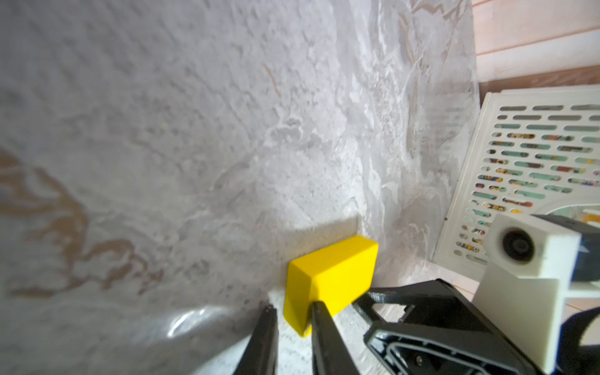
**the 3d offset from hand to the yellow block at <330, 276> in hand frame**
To get to the yellow block at <330, 276>: 0.016 m to the right, 0.011 m up and 0.008 m forward.

